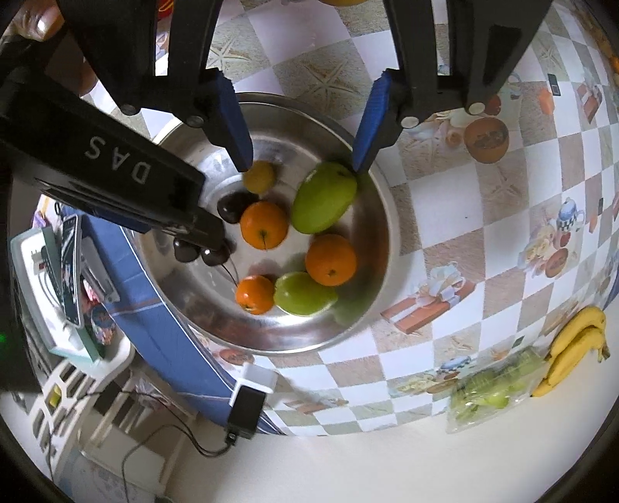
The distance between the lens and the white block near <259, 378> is 25.9 centimeters.
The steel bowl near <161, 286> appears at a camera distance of 20.7 centimeters.
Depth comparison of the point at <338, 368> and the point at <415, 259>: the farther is the point at <338, 368>.
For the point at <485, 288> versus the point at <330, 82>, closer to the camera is the point at <330, 82>.
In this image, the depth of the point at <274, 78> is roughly 15.5 centimeters.
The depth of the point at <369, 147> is 9.3 centimeters.
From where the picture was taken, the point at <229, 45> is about 14.4 centimeters away.
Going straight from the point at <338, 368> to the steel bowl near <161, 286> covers 22.5 centimeters.
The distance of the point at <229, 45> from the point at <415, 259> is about 24.5 centimeters.
